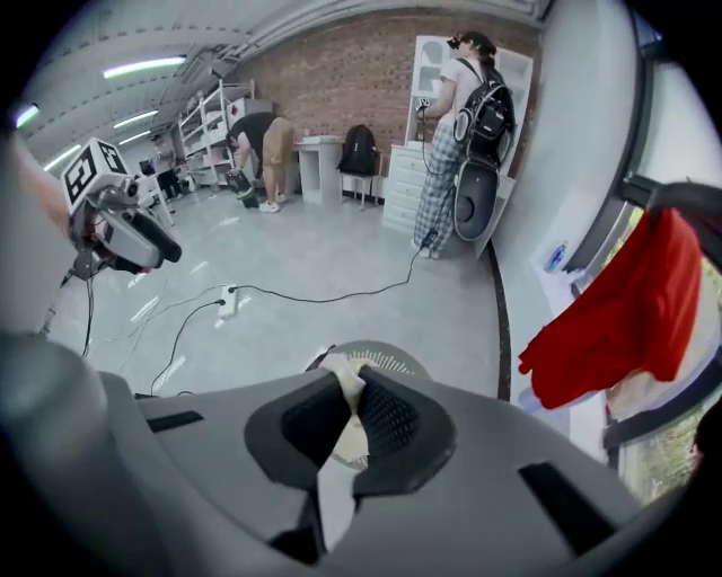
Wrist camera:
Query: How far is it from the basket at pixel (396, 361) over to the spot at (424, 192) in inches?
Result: About 42.1 in apart.
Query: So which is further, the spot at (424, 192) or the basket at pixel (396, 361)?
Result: My answer is the spot at (424, 192).
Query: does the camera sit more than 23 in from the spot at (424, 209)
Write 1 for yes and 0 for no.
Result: 1
